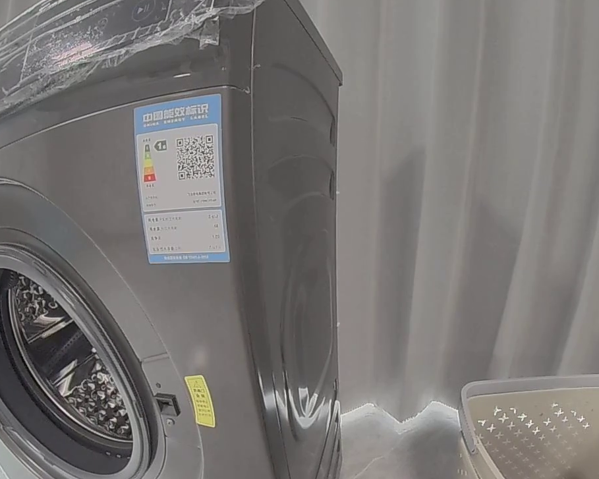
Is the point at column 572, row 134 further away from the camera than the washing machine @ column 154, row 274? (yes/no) Yes.
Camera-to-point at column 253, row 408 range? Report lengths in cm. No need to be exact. 26
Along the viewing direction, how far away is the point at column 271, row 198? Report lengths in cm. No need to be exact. 29
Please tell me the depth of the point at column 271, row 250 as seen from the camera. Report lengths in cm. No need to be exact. 29
